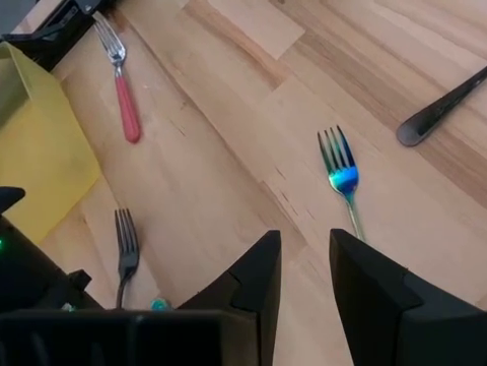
1. Report the horizontal and vertical correction that brings the gripper in line with the dark slim utensil located at [420, 125]. (Unit: centimeters) Use signs: + is left and up.
-10.0, 0.9
2. What's the image-vertical offset of the red-handled fork located at [116, 51] from the gripper's line in the wrist camera in centimeters? Use signs: + is up.
6.9
3. The red-handled fork located at [116, 51] is to the right of the end effector, true? Answer yes or no.
no
